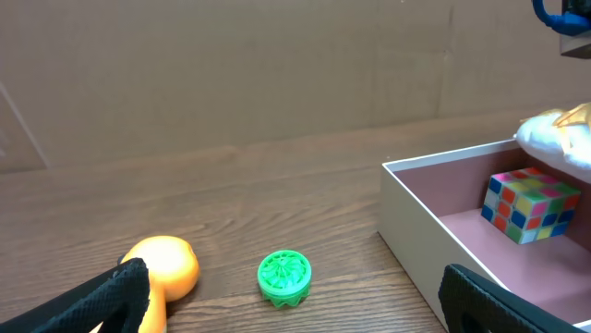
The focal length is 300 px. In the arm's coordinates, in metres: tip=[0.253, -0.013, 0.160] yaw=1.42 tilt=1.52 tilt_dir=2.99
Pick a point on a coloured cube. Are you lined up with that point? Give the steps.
Coloured cube: pixel (531, 203)
Going straight down, the gripper lands: below the picture
Offset right in the picture: about 0.224 m
Offset up in the picture: about 0.171 m
Picture right, in the arm's axes = (cos(yaw), sin(yaw)) = (cos(1.42), sin(1.42)) = (0.150, 0.989)
Picture up, in the arm's axes = (-sin(yaw), cos(yaw)) = (-0.989, 0.150)
Move = offset right * picture right + offset up * picture up = 0.224 * (0.150, 0.989) + 0.171 * (-0.989, 0.150) = (-0.136, 0.247) m
Target = tip + move = (0.253, -0.013) + (-0.136, 0.247) = (0.117, 0.234) m
Length of the move = sqrt((-0.136)^2 + 0.247^2) = 0.282 m
Lined up (within 0.02 m)? 0.282 >= 0.02, so no
